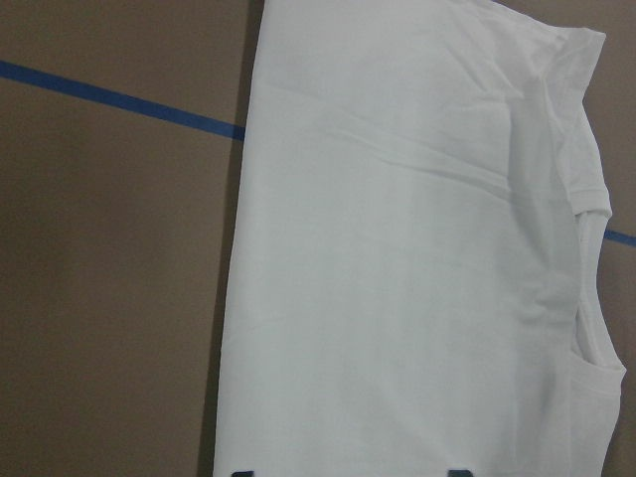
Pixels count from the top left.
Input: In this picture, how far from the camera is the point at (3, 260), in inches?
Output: 10.2in
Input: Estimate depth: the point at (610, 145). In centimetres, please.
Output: 47.3cm
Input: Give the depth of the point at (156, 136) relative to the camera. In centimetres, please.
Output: 29.9cm
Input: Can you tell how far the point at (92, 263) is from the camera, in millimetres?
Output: 276mm
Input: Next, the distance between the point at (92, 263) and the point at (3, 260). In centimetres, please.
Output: 4.6cm
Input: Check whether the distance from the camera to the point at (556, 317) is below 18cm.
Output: No
